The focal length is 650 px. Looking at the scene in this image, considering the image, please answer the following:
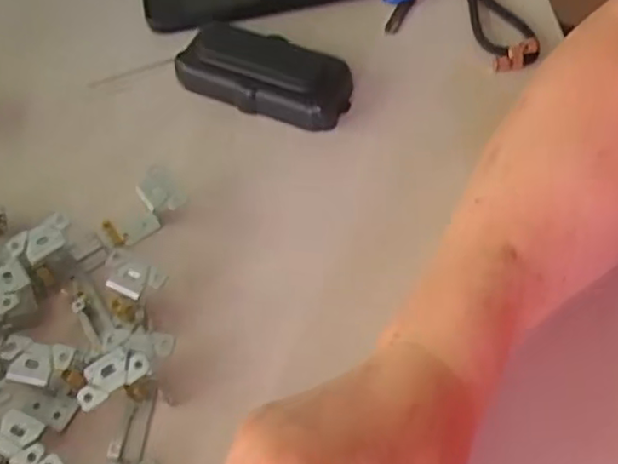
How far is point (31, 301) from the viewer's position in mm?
331

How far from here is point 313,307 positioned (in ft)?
1.091

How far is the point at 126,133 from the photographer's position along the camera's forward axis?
0.410m

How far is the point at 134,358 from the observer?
0.301 m

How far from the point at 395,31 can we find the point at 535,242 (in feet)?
0.670

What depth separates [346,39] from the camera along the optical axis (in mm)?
422

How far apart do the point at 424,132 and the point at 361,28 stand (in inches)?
3.72

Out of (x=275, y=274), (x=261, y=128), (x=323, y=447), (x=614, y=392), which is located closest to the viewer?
(x=323, y=447)

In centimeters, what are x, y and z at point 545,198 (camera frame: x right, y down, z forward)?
(10.6, -1.5, 28.6)

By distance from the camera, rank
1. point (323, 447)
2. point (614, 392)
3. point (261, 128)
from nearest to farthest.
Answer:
1. point (323, 447)
2. point (614, 392)
3. point (261, 128)

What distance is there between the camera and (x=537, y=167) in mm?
299

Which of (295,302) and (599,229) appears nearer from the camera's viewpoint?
(599,229)

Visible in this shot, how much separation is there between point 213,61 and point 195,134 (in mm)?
45

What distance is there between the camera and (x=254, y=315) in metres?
0.333

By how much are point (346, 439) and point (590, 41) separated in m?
0.235

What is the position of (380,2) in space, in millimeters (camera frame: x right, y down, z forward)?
(49, -157, 443)

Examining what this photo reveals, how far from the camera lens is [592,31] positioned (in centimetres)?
32.7

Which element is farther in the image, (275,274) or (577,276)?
(275,274)

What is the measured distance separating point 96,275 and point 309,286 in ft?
0.372

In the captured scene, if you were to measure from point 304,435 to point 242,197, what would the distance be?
0.570 ft

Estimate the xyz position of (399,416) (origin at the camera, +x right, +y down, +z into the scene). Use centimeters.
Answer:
(3.3, 6.8, 23.7)

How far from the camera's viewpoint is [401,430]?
0.234m
